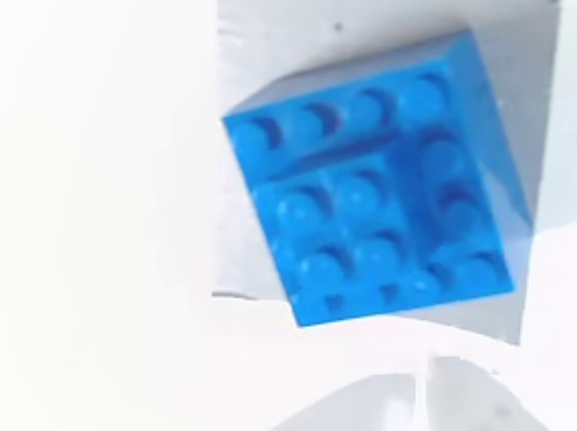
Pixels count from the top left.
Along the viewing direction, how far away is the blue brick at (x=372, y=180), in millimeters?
137 millimeters
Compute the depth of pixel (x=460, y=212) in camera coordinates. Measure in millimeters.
141 millimeters
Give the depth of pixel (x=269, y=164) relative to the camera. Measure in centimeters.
15.0 centimeters
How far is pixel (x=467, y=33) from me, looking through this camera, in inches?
5.9 inches
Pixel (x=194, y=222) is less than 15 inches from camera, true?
yes
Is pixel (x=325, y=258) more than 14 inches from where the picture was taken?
no
